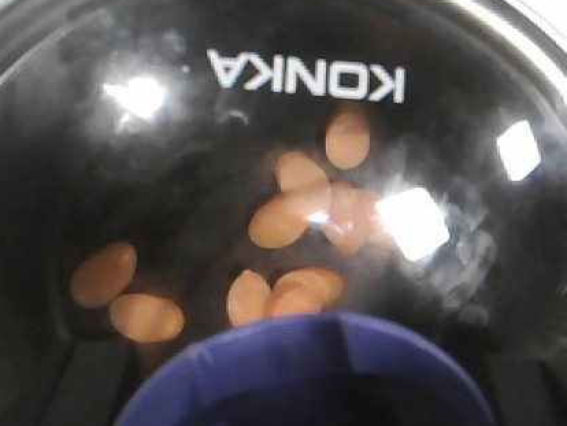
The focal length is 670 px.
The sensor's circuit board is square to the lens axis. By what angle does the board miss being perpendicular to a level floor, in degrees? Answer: 83 degrees
